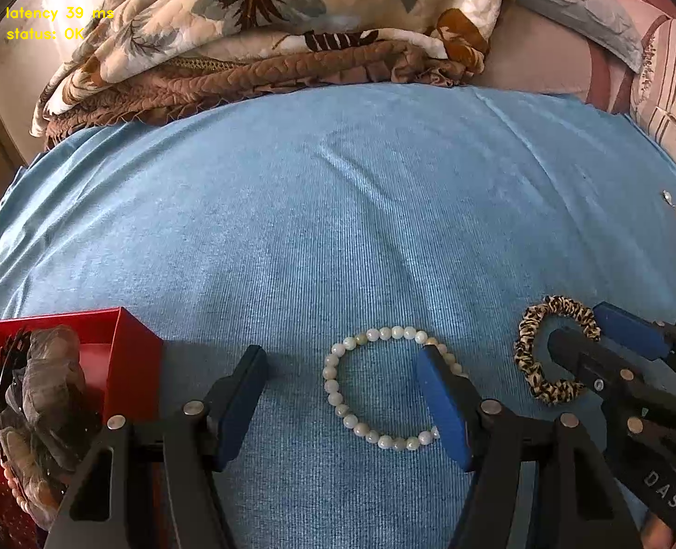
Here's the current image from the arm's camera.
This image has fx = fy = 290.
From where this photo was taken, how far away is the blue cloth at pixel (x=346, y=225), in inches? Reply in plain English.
Roughly 6.2 inches.
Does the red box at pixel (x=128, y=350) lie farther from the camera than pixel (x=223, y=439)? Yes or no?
yes
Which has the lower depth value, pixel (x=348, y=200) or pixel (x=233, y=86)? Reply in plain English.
The closer one is pixel (x=348, y=200).
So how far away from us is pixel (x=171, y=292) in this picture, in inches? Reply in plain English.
About 5.6 inches from the camera.
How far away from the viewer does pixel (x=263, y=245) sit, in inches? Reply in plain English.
Looks like 6.1 inches.
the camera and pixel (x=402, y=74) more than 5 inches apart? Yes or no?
yes
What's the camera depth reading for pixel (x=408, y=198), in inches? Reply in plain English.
Its depth is about 6.5 inches.
